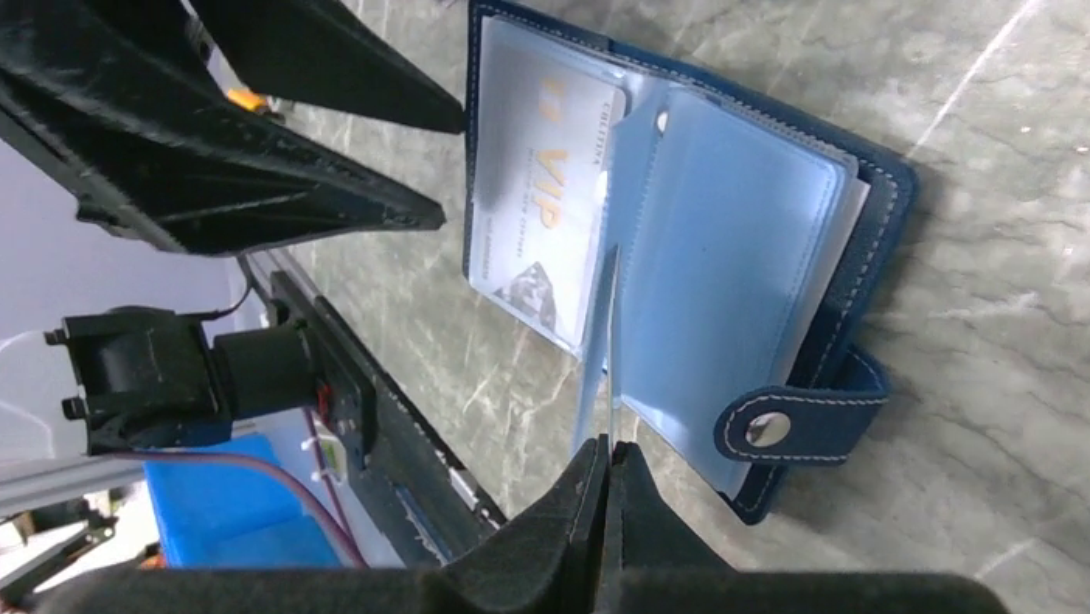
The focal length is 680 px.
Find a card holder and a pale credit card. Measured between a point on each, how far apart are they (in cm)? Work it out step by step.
Card holder: pixel (755, 202), depth ≈ 15.4 cm
Pale credit card: pixel (550, 109), depth ≈ 20.3 cm
Difference across the image ≈ 6.7 cm
Depth difference = 20.3 - 15.4 = 4.9 cm
Straight-line distance = √(difference across the image² + depth difference²) = √(6.7² + 4.9²) = 8.3 cm
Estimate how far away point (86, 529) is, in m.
1.218
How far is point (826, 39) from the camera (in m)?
0.152
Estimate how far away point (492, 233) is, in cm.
24.1
